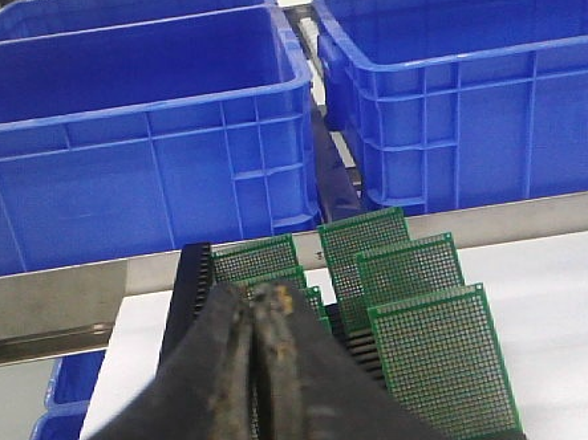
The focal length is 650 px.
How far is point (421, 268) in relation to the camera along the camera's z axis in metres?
0.40

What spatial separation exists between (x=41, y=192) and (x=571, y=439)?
0.43 metres

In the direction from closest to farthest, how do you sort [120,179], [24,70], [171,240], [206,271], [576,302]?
1. [206,271]
2. [576,302]
3. [120,179]
4. [171,240]
5. [24,70]

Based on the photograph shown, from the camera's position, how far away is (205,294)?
0.40 meters

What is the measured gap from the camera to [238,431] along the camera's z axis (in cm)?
8.5

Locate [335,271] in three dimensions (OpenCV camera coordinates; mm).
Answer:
(28, 35, 452)

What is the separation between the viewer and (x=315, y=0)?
2.591 ft

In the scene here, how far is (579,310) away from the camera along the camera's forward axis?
0.50m

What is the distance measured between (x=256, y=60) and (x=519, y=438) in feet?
1.93

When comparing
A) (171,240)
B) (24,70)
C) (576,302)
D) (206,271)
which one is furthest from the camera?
(24,70)

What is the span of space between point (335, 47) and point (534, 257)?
26.6cm

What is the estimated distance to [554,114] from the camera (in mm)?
578

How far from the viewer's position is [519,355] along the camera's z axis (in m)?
0.46

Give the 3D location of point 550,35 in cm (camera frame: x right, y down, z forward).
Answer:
(32.7, -23.8, 84.8)

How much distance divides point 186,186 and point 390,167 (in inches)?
7.20

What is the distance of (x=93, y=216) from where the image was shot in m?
0.57

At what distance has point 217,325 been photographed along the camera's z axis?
0.350 ft

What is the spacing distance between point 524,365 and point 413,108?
0.22m

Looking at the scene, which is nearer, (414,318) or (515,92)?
(414,318)

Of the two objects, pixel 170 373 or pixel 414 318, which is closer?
pixel 170 373

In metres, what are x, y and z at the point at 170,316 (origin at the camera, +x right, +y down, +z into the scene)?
(-0.071, 0.055, 0.373)
